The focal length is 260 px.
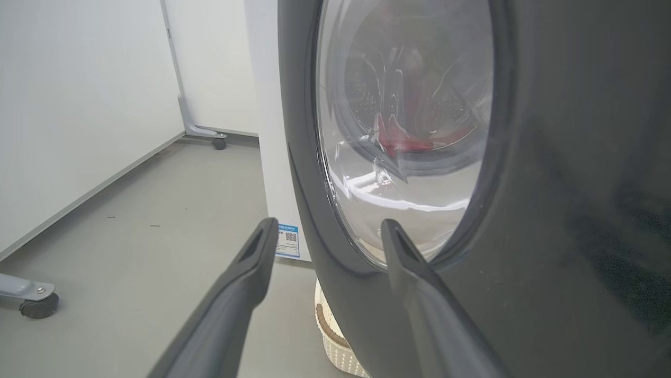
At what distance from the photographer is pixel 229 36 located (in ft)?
2.798

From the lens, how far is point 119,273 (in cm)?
56.4

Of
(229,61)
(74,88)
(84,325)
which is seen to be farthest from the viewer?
(229,61)

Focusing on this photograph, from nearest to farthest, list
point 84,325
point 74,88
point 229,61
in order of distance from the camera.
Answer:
point 84,325
point 74,88
point 229,61

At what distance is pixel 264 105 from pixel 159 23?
2.493 feet

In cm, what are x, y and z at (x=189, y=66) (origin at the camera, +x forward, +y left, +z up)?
(93.2, 53.9, 45.1)

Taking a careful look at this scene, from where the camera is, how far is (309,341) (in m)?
0.484

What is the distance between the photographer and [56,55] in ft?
1.971

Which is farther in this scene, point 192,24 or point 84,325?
point 192,24

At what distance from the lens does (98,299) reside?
0.507 metres

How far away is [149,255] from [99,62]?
57.7cm

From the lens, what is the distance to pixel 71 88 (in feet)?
2.142

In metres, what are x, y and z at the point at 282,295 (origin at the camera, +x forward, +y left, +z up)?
(0.555, 0.113, -0.225)

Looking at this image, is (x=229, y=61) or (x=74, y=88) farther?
(x=229, y=61)

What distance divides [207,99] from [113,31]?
0.343 meters

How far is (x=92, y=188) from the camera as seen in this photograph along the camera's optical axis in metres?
0.774

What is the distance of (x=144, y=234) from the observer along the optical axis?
26.15 inches

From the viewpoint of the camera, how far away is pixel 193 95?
997 millimetres

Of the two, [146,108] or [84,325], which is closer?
[84,325]

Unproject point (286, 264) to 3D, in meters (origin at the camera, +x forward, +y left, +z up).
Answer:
(0.626, 0.118, -0.180)

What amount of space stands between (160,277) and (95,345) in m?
0.157

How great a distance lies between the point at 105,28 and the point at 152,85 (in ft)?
0.685

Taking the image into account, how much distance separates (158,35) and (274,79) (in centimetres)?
76.8
